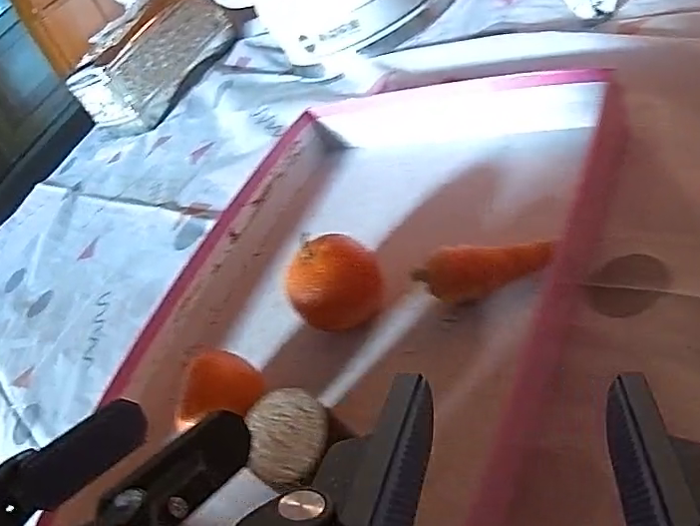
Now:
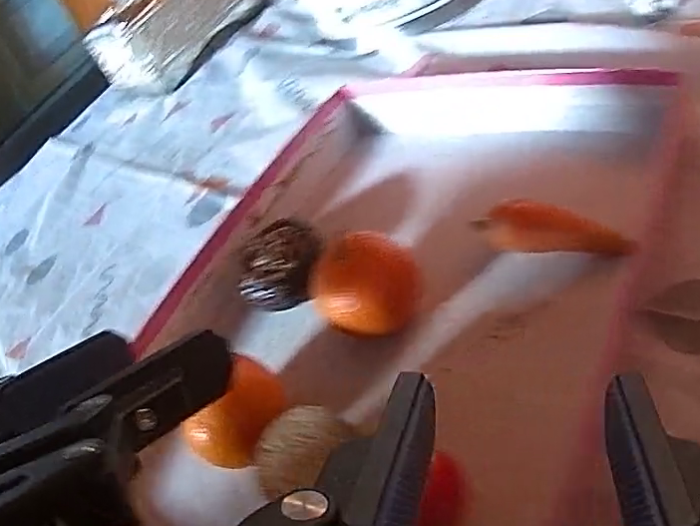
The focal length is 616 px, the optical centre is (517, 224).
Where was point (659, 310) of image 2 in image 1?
[596, 284]
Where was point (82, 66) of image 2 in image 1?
[65, 110]
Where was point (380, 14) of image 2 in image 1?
[341, 40]
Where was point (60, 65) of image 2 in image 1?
[43, 111]
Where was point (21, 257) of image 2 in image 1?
[20, 293]
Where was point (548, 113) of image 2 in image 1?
[498, 117]
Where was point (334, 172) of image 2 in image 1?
[304, 188]
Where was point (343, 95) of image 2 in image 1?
[309, 117]
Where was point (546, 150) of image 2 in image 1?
[494, 150]
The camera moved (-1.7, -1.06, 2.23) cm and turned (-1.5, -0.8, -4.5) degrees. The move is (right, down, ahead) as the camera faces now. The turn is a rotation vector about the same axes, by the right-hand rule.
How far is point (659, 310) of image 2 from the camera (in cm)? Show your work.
Same point in image 1: (596, 284)
Lens distortion: small
Without the rotation = (596, 284) rotated by (1.5, 0.8, 4.5) degrees = (600, 274)
Disparity in x = 600 - 659 = -59 px
Pixels from centre = 600 - 517 = 83 px
Depth = (focal length · move right - pixels from centre · move ahead) / disparity = (616 · (-1.7) - 83 · 2.23) / (-59) = (-1047.2 - 185.09) / (-59) = -1232.29 / (-59) = 20.9 cm
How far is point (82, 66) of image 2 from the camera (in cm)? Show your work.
Same point in image 1: (65, 110)
Lens distortion: too large to triangulate
Depth by eye ≈ 318.6 cm
